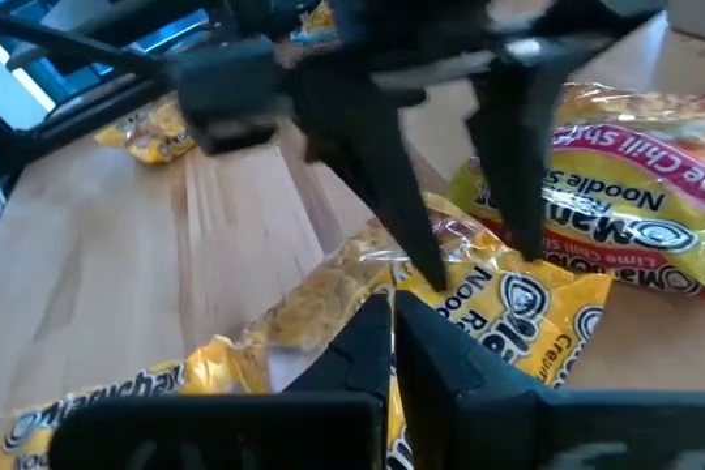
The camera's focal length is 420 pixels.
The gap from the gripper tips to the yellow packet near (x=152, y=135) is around 0.365 m.
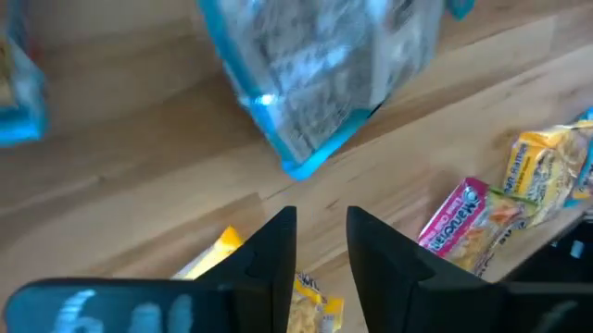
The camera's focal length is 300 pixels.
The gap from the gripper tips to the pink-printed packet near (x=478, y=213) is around 0.222 m.
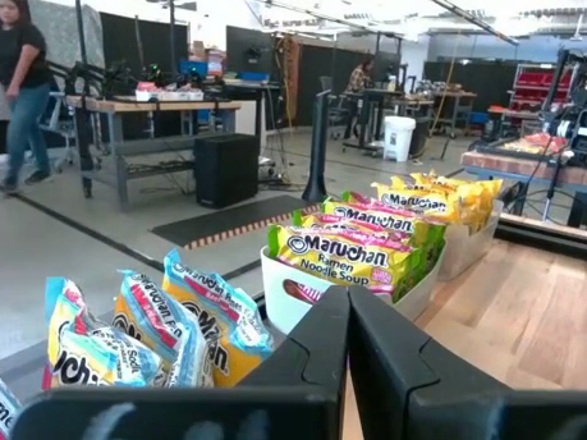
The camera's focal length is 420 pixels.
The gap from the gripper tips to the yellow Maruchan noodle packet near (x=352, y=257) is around 0.264 m.
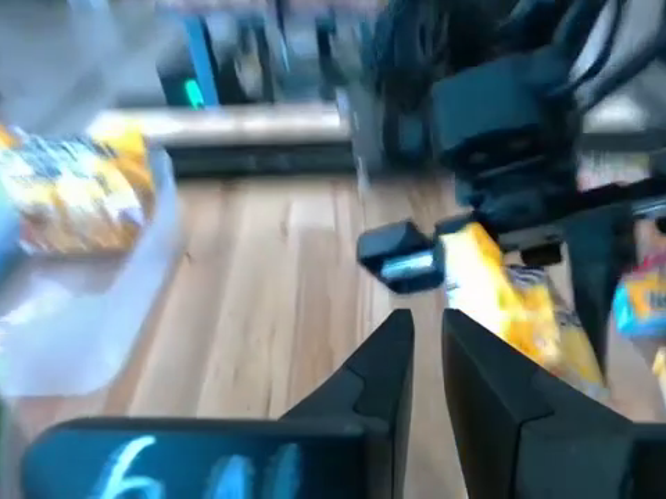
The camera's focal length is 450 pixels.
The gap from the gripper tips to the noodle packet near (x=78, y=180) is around 0.360 m.
